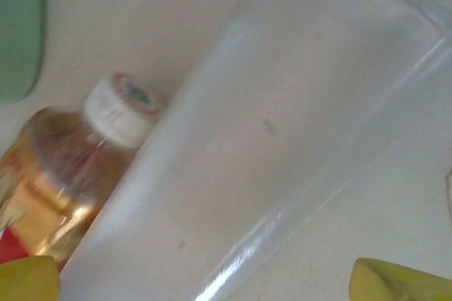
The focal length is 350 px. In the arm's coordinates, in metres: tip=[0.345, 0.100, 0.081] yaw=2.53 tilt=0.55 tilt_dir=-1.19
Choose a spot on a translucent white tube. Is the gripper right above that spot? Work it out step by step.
Translucent white tube: pixel (228, 179)
Spot straight below the gripper: (222, 257)
Gap right in the image ≈ 0.002 m
Gap up in the image ≈ 0.026 m
Image right, in the arm's axes = (cos(yaw), sin(yaw)) = (cos(2.53), sin(2.53)) = (-0.819, 0.574)
Image up, in the arm's axes = (-sin(yaw), cos(yaw)) = (-0.574, -0.819)
Move = gap right · image right + gap up · image up = 0.002 · (-0.819, 0.574) + 0.026 · (-0.574, -0.819) = (-0.017, -0.020) m
Goal = tip + move = (0.345, 0.100) + (-0.017, -0.020) = (0.328, 0.080) m
Distance to move = √((-0.017)² + (-0.020)²) = 0.026 m
Lined up (within 0.02 m)? 0.026 ≥ 0.02, so no
